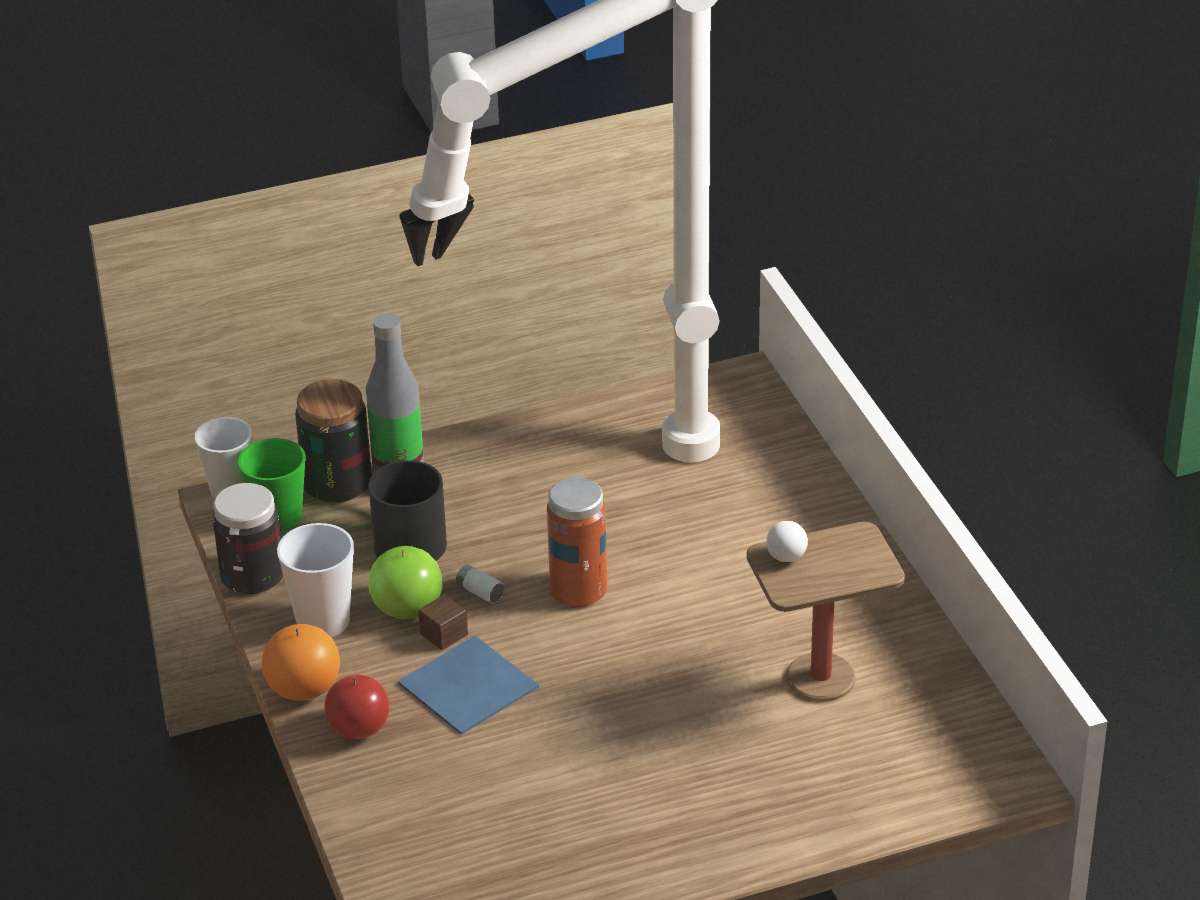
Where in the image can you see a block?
[443, 622]

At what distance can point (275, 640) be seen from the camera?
307.1 centimetres

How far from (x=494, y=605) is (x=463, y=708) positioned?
0.171 metres

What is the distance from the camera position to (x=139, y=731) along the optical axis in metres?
4.078

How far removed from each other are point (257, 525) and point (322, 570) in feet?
0.386

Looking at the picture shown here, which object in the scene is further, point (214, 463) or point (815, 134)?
point (815, 134)

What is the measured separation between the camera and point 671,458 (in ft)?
11.199

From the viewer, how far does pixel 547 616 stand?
3.198 m

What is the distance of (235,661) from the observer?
4.028 meters

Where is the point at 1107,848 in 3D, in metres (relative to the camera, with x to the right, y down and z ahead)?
(0.677, 0.532, 3.865)

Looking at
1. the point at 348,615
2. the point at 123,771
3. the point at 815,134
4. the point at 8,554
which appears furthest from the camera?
the point at 815,134

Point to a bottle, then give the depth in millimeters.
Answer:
[392,398], 3280 millimeters

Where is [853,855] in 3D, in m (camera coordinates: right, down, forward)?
(0.254, 0.407, 2.907)

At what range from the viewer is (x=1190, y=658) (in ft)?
13.626

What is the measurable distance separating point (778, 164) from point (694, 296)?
1.965m

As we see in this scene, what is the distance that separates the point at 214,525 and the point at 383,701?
0.316m

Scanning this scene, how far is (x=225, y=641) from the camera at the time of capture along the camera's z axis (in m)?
4.000

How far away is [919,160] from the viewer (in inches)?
204.55

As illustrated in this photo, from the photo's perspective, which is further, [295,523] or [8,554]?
[8,554]
